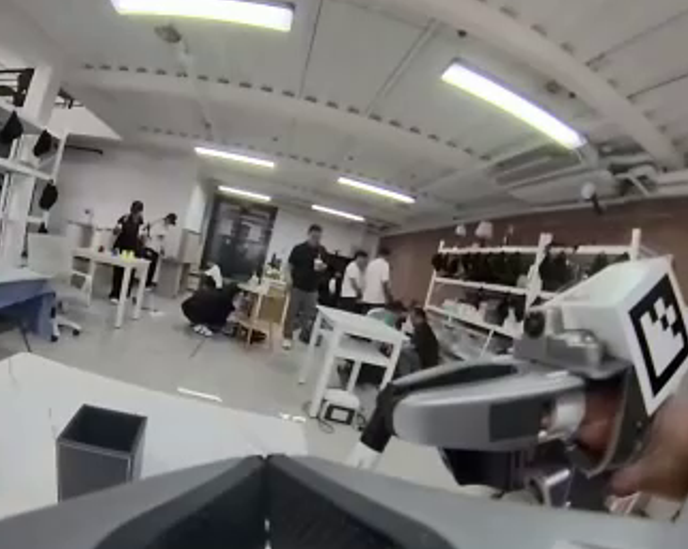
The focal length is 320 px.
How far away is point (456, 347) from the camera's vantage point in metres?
3.944

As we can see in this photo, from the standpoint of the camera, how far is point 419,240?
5.501 metres

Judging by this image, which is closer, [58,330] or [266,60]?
[58,330]

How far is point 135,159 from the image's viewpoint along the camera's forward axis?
413.3 cm

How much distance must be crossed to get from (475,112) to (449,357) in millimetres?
2717

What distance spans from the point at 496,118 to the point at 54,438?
12.027ft

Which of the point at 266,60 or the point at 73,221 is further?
the point at 73,221

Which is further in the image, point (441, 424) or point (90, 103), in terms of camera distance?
point (90, 103)

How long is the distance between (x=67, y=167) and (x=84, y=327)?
3.322m

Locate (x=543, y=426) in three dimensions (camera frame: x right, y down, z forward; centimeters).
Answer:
(10.6, 7.4, 15.1)

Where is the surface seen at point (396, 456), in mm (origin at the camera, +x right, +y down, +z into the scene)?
(418, 1257, 2117)

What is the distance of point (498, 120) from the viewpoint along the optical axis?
9.736ft

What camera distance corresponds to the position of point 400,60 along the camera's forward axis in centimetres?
244.7

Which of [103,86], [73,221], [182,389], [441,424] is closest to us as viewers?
[441,424]

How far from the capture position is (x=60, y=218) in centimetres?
382.8

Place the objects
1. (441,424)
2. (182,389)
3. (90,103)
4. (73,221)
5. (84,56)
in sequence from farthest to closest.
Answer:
(73,221) > (90,103) > (84,56) > (182,389) > (441,424)

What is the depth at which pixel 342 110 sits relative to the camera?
345.0 centimetres

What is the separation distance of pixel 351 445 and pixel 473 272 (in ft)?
9.288

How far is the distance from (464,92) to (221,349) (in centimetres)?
342.9

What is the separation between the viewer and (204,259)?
4512 millimetres

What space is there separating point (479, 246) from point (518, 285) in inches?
38.07

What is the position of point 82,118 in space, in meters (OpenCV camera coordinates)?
(-4.015, -2.692, 3.831)

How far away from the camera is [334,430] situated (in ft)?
7.374
